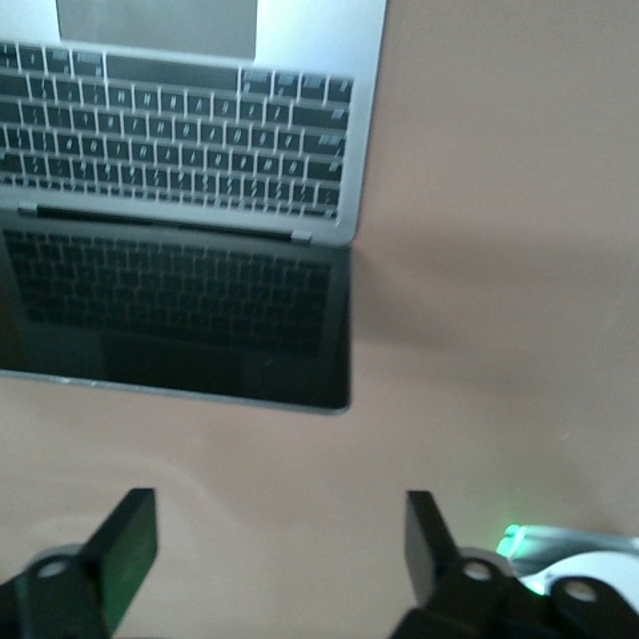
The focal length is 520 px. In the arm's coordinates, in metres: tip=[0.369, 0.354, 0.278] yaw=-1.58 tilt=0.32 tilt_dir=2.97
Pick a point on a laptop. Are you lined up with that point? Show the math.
Laptop: at (165, 149)
Spot straight below the gripper: (312, 305)
Gap right in the image ≈ -0.115 m
Gap up in the image ≈ 0.081 m
Image right, in the arm's axes = (cos(yaw), sin(yaw)) = (cos(-1.58), sin(-1.58)) = (-0.009, -1.000)
Image up, in the arm's axes = (-sin(yaw), cos(yaw)) = (1.000, -0.009)
Move = gap right × image right + gap up × image up = -0.115 × (-0.009, -1.000) + 0.081 × (1.000, -0.009) = (0.082, 0.114) m
Target = tip + move = (0.369, 0.354) + (0.082, 0.114) = (0.451, 0.468) m
Length of the move = √(0.082² + 0.114²) = 0.140 m
Lined up (within 0.02 m)? 0.140 ≥ 0.02, so no
